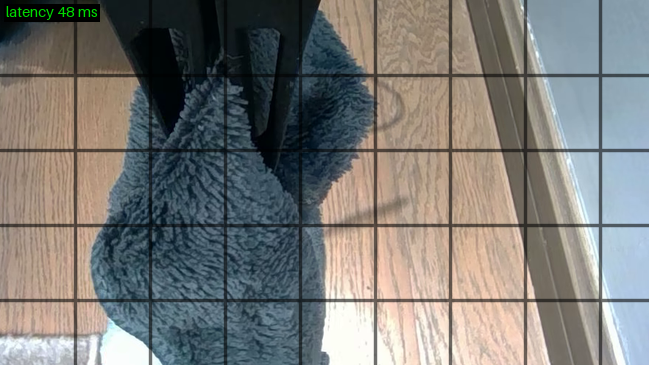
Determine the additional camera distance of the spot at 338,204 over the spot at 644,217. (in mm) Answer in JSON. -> {"value_mm": 119}
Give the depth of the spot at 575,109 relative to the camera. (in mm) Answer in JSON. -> {"value_mm": 448}
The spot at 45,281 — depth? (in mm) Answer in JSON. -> {"value_mm": 429}
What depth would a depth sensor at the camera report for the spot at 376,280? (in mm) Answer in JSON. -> {"value_mm": 472}
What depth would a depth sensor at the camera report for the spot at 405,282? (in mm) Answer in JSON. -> {"value_mm": 475}
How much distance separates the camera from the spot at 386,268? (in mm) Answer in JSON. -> {"value_mm": 477}
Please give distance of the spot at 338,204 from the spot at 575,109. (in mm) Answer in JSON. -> {"value_mm": 231}
